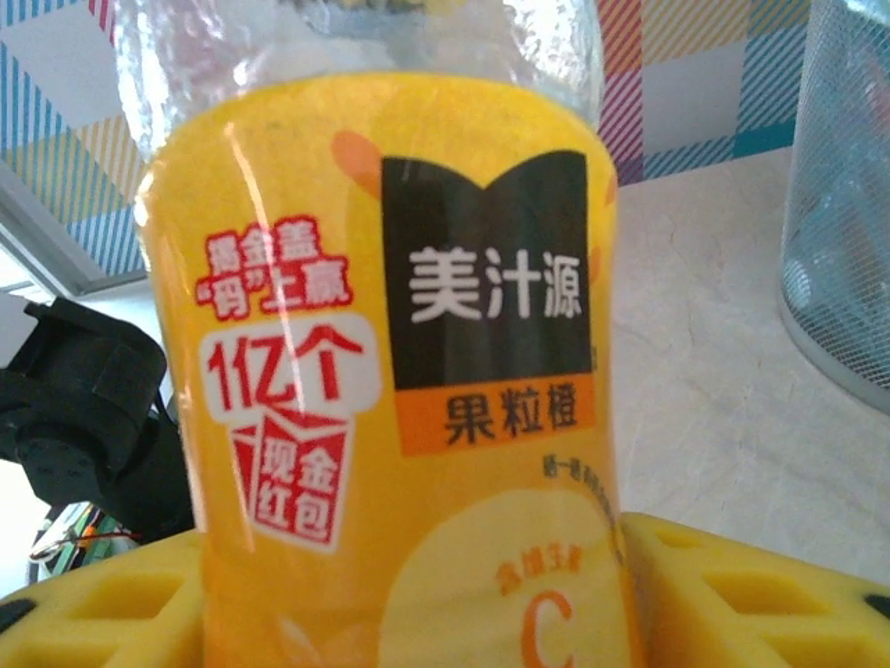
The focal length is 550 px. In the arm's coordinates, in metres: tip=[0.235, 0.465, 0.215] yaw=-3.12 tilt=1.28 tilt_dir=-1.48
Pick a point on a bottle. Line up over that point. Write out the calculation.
Bottle: pixel (376, 202)
Going straight down, the gripper lands at: (447, 542)
Offset right in the picture ≈ 0.006 m (measured parallel to the ground, though from here the point appears left of the landing spot)
Offset up in the picture ≈ 0.009 m
Picture right, in the arm's axes = (cos(yaw), sin(yaw)) = (cos(-3.12), sin(-3.12)) = (-1.000, -0.022)
Picture up, in the arm's axes = (-sin(yaw), cos(yaw)) = (0.022, -1.000)
Move = offset right × picture right + offset up × picture up = 0.006 × (-1.000, -0.022) + 0.009 × (0.022, -1.000) = (-0.006, -0.009) m
New position = tip + move = (0.235, 0.465) + (-0.006, -0.009) = (0.229, 0.456) m
Distance to move = √((-0.006)² + (-0.009)²) = 0.011 m
Lined up already (within 0.02 m)? 0.011 < 0.02, so yes
